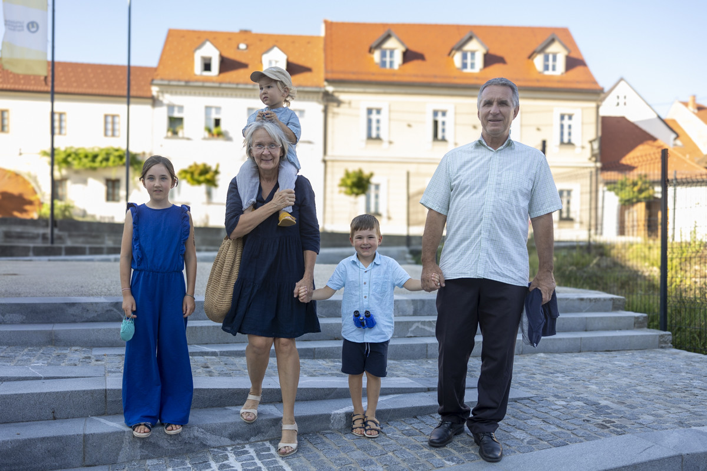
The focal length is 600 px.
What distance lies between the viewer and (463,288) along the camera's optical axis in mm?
3691

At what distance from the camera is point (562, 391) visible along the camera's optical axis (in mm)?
5027

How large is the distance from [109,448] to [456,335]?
213 centimetres

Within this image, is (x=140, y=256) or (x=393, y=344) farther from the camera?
(x=393, y=344)

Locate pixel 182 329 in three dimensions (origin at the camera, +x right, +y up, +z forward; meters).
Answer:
(-1.04, -0.57, 3.66)

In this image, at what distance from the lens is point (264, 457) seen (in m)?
3.56

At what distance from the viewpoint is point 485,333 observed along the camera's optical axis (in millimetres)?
3688

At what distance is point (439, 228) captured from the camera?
3816mm

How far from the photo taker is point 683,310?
7852mm

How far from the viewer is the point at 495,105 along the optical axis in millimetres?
3629

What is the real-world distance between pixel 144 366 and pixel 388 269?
1.63 metres

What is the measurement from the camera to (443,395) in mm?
3834

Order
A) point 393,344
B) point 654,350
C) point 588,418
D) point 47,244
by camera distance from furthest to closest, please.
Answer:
point 47,244 → point 654,350 → point 393,344 → point 588,418

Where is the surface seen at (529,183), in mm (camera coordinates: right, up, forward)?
(1066, 316, 3664)

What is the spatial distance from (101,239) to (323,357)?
1104 cm

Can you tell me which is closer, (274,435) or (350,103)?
(274,435)

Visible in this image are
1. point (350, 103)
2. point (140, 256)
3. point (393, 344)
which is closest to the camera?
point (140, 256)

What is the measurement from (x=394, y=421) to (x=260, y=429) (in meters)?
0.97

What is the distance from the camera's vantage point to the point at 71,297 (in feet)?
19.7

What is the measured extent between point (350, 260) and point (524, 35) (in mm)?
32274

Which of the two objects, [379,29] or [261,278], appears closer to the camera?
[261,278]

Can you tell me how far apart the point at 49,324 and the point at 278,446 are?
307 centimetres

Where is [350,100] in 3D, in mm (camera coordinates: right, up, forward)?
(-129, 6556, 29312)
